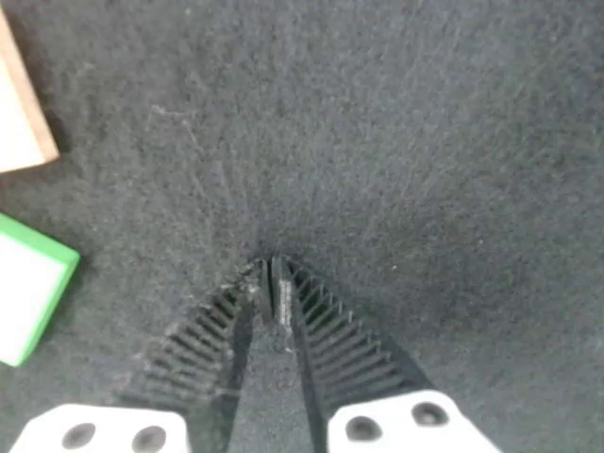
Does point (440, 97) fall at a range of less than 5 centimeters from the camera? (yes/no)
no
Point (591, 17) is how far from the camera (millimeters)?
100 millimeters
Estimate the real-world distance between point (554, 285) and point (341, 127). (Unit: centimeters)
8 centimeters
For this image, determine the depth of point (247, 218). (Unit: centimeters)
12 centimeters
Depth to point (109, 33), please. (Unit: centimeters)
10 centimeters
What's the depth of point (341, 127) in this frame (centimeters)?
11 centimeters
